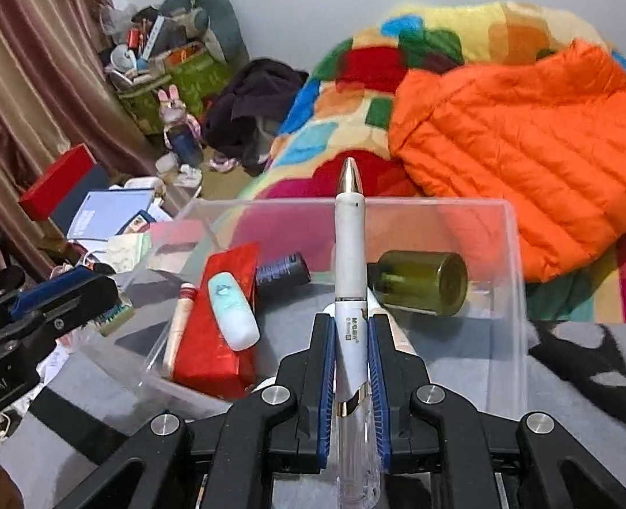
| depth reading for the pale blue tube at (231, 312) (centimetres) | 23 |
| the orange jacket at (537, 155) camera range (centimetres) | 35 |
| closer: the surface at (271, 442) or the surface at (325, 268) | surface at (271, 442) |
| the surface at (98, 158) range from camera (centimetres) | 160 |
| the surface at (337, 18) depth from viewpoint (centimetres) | 139 |
